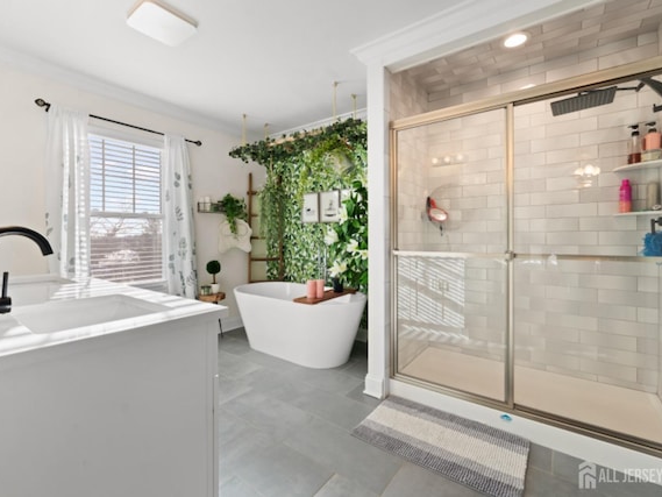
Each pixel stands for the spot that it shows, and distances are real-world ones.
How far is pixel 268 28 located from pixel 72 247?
241 centimetres

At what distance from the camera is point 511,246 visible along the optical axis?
211 centimetres

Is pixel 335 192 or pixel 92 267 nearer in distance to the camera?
pixel 92 267

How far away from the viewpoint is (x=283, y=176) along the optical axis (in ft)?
14.1

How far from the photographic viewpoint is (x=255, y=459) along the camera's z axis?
1.75 metres

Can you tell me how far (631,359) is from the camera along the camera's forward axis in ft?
7.12

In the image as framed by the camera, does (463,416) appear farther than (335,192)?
No

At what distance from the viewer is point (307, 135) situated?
10.5 ft

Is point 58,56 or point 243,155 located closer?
point 58,56

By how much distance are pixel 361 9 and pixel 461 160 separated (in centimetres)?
131

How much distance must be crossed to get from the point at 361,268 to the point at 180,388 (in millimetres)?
2409

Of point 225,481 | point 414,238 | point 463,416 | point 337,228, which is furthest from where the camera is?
point 337,228

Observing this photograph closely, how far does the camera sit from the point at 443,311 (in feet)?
8.78

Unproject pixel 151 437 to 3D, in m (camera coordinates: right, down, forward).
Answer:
(-0.54, 0.57, 0.97)

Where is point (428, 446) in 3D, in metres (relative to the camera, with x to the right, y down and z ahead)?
(0.57, 1.15, 1.86)

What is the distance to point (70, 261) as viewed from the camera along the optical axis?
108 inches

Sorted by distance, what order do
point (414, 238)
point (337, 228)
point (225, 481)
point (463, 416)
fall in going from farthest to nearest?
point (337, 228) → point (414, 238) → point (463, 416) → point (225, 481)

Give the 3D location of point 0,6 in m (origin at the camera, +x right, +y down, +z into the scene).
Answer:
(-2.02, -1.48, 1.94)

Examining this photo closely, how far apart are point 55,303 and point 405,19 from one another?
8.28ft

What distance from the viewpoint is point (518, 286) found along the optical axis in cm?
219

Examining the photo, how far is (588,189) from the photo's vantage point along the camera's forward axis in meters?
2.30

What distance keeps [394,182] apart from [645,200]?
1.56 meters

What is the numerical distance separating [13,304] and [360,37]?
2.52 metres
